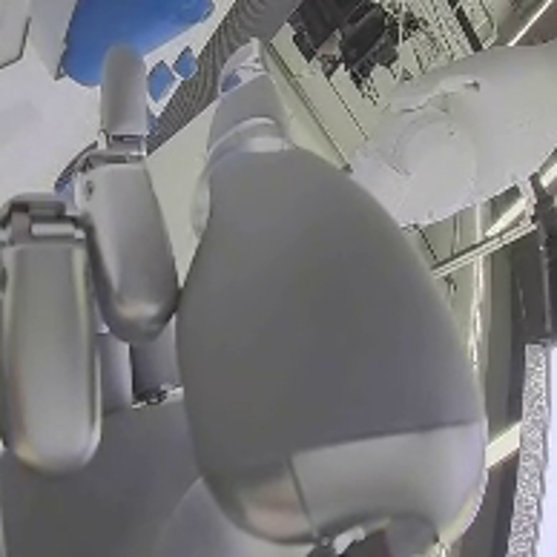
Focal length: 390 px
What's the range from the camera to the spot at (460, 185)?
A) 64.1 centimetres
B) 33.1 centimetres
B)
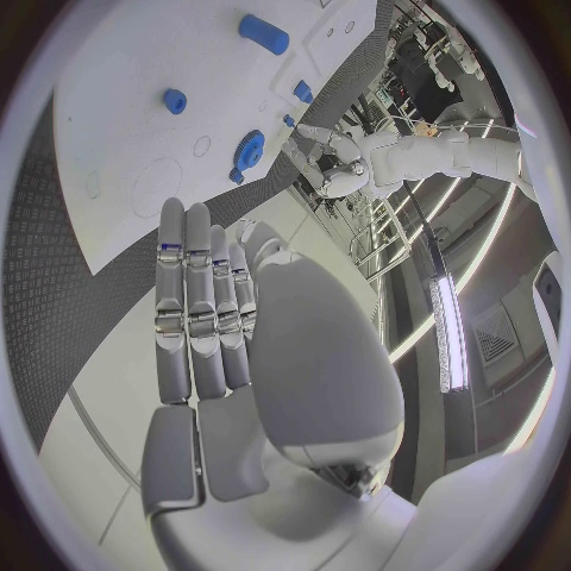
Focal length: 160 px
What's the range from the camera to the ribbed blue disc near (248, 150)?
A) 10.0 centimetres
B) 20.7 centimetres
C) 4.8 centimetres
B)
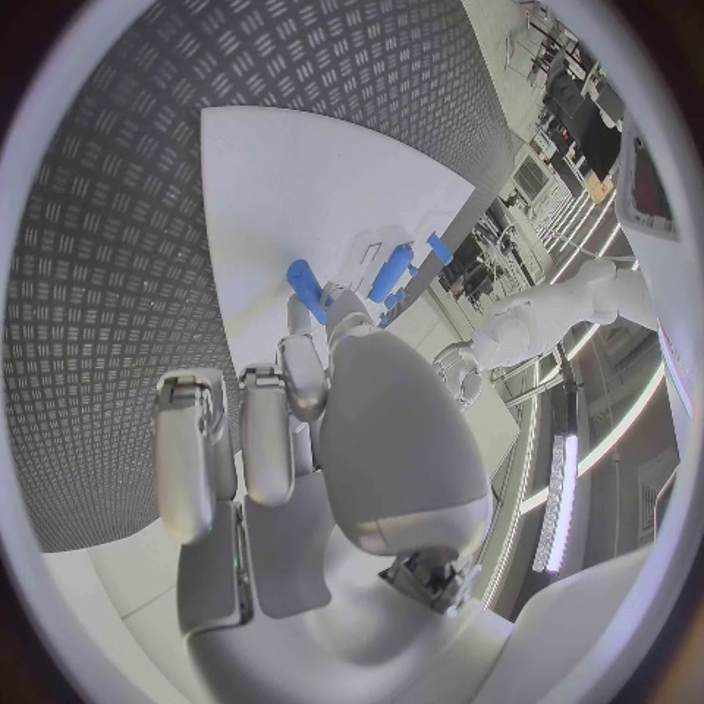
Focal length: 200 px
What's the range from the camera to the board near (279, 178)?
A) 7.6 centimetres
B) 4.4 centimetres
A)
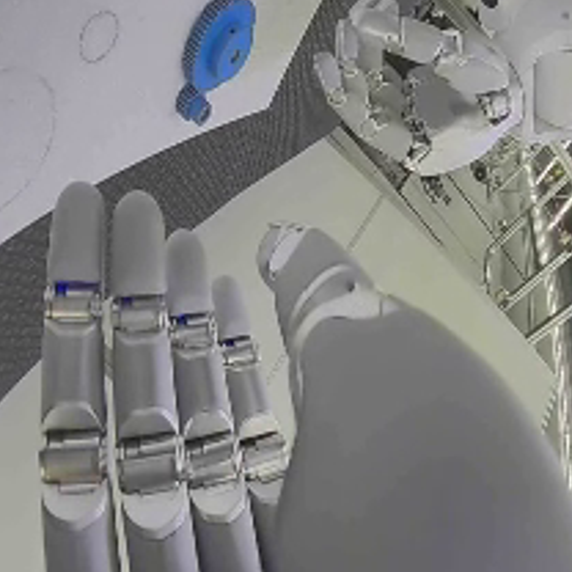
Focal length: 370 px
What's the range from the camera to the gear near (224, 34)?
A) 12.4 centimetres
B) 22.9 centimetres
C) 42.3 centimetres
B)
